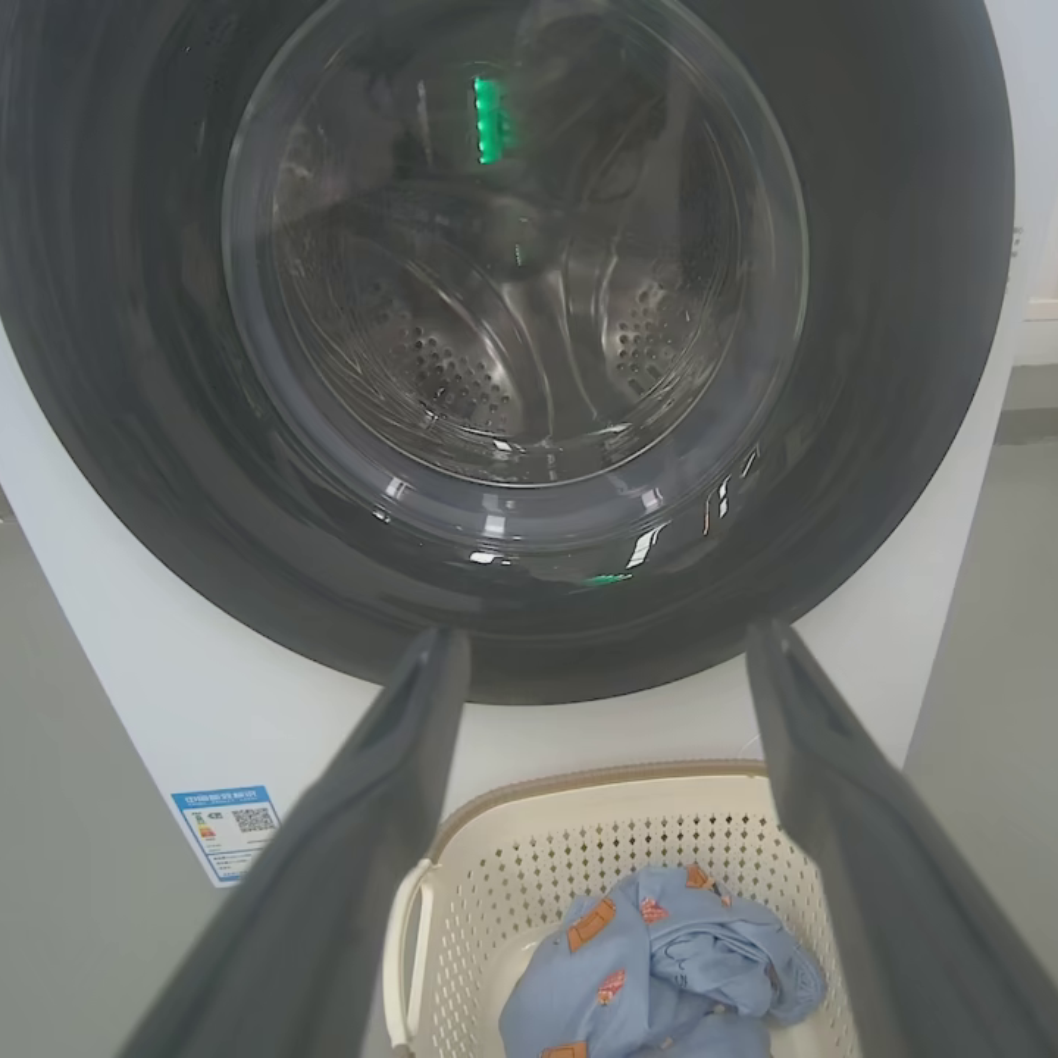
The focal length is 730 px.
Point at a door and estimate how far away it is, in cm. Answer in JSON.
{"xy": [130, 443], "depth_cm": 33.9}
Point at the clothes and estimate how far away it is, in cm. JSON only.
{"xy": [663, 970], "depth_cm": 40.4}
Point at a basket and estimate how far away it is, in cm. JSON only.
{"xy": [570, 836], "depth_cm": 50.4}
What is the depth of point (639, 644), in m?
0.430
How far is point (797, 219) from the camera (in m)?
0.359
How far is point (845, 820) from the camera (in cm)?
7.3
